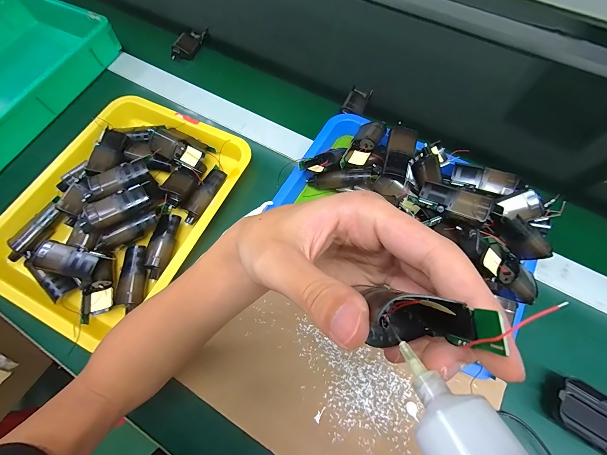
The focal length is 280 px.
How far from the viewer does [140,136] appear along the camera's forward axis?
43.9cm

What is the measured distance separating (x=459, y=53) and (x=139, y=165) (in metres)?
0.956

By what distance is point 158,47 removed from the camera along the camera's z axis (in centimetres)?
85.3

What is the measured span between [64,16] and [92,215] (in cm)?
55.0

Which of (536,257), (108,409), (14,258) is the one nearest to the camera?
(108,409)

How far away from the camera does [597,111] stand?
0.690 meters

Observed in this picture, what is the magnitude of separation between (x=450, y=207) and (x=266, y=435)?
0.328 m

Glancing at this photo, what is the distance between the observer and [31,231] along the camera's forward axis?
38.6 centimetres

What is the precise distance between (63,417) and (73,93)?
1.717 ft

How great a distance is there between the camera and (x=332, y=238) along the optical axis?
0.142 metres

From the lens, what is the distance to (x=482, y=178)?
370mm

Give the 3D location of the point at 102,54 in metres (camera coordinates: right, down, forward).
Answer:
(-0.368, -0.317, 0.509)

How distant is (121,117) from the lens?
469mm

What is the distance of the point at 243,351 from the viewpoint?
34.1 cm

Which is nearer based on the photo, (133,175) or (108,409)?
(108,409)

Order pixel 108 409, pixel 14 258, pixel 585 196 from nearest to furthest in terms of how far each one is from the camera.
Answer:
pixel 108 409
pixel 14 258
pixel 585 196

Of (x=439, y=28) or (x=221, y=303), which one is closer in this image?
(x=221, y=303)

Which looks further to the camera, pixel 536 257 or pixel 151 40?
pixel 151 40

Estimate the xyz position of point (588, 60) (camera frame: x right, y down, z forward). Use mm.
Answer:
(651, -382, 636)

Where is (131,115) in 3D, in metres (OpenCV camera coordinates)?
(-0.297, -0.194, 0.481)

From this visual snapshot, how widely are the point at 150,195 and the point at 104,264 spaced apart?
0.349 ft

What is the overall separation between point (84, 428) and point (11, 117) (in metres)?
0.470

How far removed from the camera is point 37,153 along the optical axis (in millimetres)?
485
